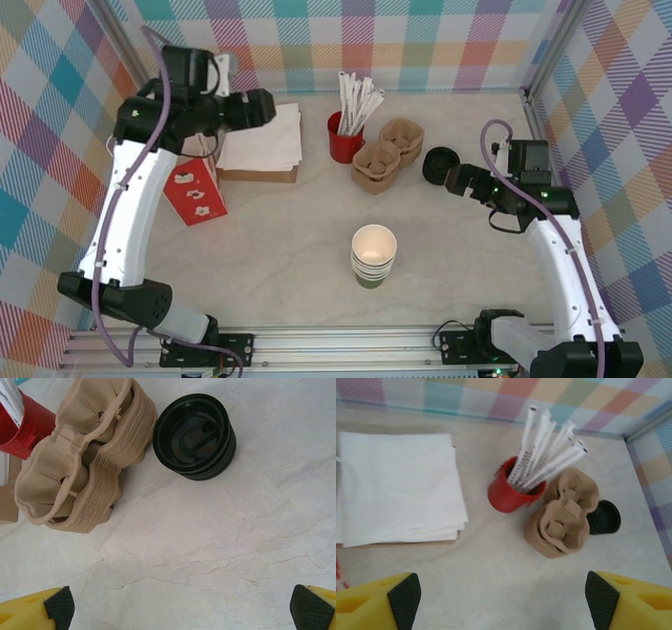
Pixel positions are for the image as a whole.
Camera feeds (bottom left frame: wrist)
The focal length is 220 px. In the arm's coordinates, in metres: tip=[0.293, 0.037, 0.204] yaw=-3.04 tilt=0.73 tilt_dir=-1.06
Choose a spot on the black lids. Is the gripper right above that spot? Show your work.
Black lids: at (194, 436)
Spot straight below the gripper: (234, 572)
Offset right in the image ≈ -0.029 m
Offset up in the image ≈ 0.157 m
Image right, in the arm's axes = (cos(yaw), sin(yaw)) = (cos(-3.04), sin(-3.04)) = (-0.995, -0.101)
Image up, in the arm's axes = (-sin(yaw), cos(yaw)) = (0.101, -0.995)
Move = offset right · image right + offset up · image up = -0.029 · (-0.995, -0.101) + 0.157 · (0.101, -0.995) = (0.045, -0.153) m
New position = tip + move = (0.293, 0.037) + (0.045, -0.153) = (0.338, -0.116) m
Length of the move = √(0.045² + (-0.153)²) = 0.159 m
Lined up (within 0.02 m)? 0.159 ≥ 0.02, so no
